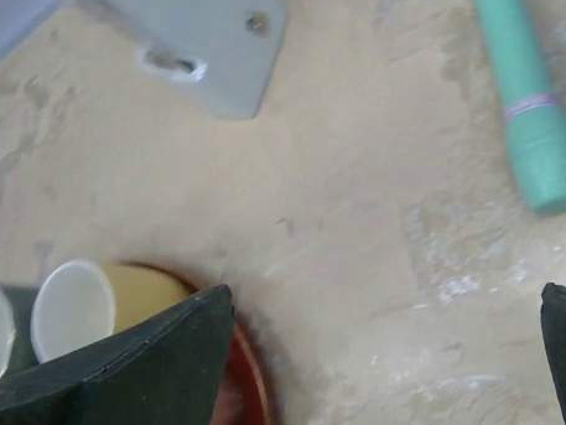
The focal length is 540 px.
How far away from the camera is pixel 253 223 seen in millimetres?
467

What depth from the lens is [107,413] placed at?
90mm

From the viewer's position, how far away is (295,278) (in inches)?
17.17

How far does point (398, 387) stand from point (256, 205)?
19.1 centimetres

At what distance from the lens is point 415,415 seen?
36.5 cm

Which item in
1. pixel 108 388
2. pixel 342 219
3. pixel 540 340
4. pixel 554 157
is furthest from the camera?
pixel 342 219

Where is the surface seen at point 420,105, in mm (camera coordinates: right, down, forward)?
(104, -81, 398)

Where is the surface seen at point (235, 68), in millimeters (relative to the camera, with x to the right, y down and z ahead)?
(-35, -116, 453)

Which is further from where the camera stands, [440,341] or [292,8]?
[292,8]

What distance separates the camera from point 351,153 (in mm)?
425

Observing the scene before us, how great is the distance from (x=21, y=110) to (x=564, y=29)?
57.4 centimetres

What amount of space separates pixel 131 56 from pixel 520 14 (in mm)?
390

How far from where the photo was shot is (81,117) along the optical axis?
60.9cm

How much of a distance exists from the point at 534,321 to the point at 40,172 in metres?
0.528

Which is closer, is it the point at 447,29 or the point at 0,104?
the point at 447,29

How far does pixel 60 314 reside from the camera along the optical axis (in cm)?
43.1

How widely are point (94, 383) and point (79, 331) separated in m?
0.373

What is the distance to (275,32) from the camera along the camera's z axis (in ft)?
1.545

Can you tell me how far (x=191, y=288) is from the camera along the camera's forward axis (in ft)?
1.534

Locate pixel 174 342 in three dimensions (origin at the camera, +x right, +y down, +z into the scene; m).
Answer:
(-0.021, 0.026, 0.112)

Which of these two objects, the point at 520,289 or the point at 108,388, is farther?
the point at 520,289

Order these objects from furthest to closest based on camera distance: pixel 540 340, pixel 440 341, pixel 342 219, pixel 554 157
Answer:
pixel 342 219, pixel 440 341, pixel 540 340, pixel 554 157

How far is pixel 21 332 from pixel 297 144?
0.248m
